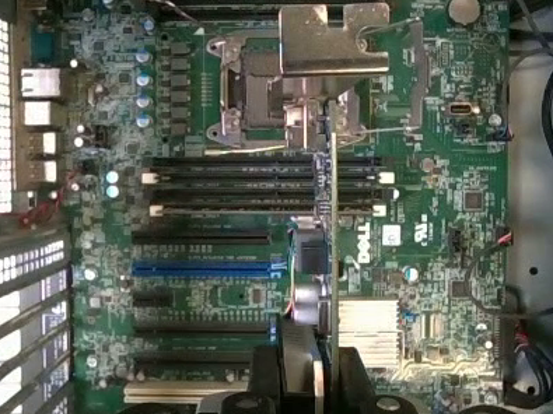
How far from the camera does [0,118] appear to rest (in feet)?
0.998

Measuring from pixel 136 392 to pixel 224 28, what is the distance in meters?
0.241

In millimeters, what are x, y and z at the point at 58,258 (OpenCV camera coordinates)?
(-135, 32, 338)

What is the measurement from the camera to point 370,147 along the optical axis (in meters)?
0.353

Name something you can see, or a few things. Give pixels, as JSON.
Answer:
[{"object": "socket", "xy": [286, 77]}, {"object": "gpu", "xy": [329, 232]}]

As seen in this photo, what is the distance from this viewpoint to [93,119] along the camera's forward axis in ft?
1.163

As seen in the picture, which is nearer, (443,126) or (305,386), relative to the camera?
(305,386)

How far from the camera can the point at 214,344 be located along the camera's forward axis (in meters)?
0.362

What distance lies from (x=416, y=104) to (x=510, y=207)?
11.9 centimetres

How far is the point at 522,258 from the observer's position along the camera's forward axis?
1.217ft

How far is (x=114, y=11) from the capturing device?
0.350 meters

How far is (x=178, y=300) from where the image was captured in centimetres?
36.2

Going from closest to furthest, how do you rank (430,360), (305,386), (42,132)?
(305,386) → (42,132) → (430,360)

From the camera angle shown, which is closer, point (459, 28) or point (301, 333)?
point (301, 333)

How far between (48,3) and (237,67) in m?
0.128

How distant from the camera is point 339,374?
132mm

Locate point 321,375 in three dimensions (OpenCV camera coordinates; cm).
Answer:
(1.0, 3.9, 13.0)

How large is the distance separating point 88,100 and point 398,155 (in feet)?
0.665
